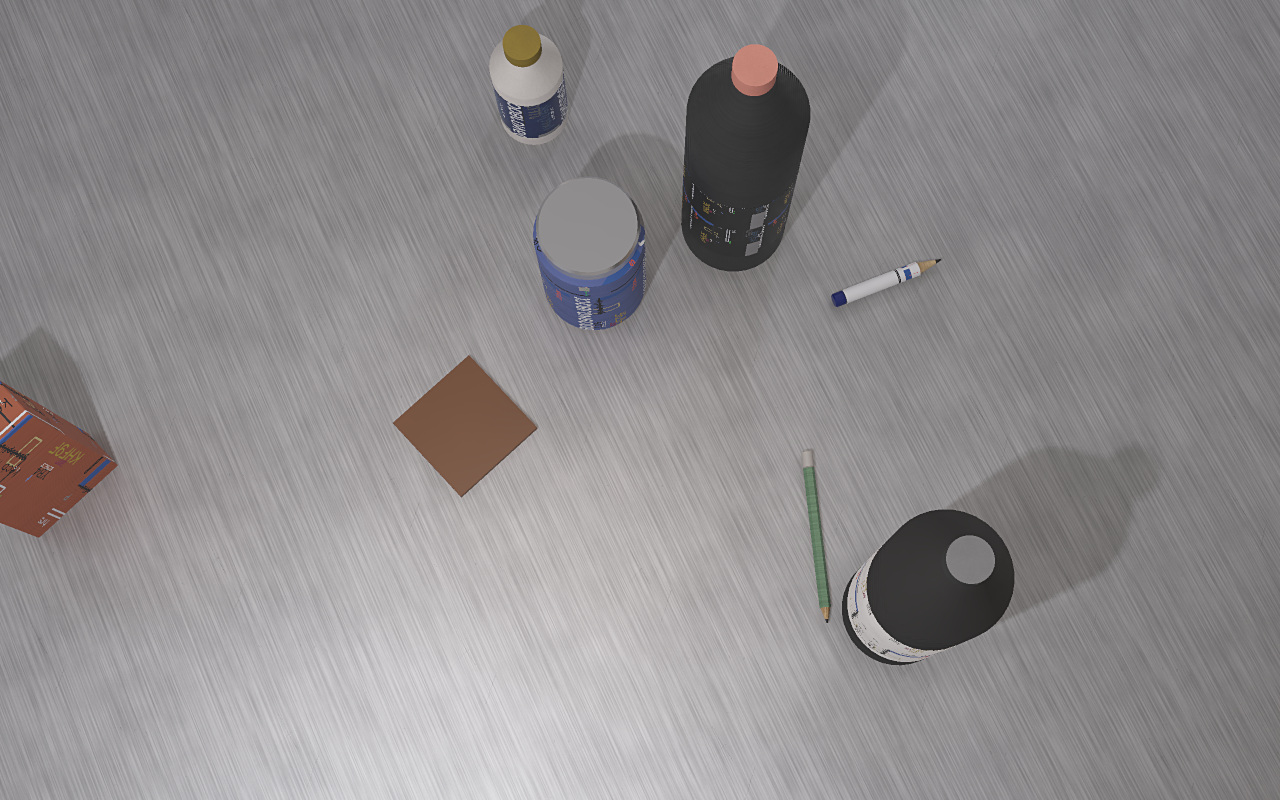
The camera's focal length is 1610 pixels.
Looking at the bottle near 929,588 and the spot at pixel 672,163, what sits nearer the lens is the bottle near 929,588.
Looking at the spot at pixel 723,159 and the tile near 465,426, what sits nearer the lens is the spot at pixel 723,159.
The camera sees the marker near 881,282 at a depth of 1.34 m.
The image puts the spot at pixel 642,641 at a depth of 1.29 m.
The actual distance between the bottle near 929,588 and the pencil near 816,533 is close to 0.28 m.
